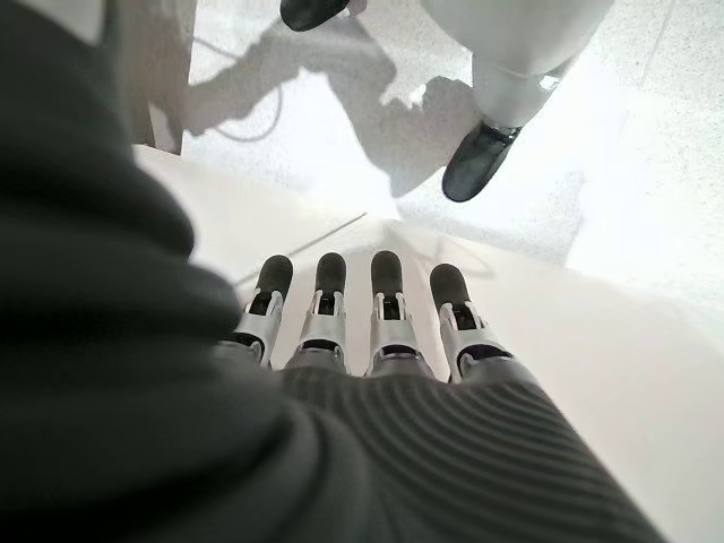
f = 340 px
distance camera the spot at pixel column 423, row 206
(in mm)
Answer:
523 millimeters
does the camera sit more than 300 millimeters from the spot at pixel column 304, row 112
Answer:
Yes
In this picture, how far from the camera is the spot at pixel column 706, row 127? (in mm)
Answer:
405 millimeters
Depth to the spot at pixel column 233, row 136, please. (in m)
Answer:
0.556 meters
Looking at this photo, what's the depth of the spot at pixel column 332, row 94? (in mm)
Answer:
504 millimeters
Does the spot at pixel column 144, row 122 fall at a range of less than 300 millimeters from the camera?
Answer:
No
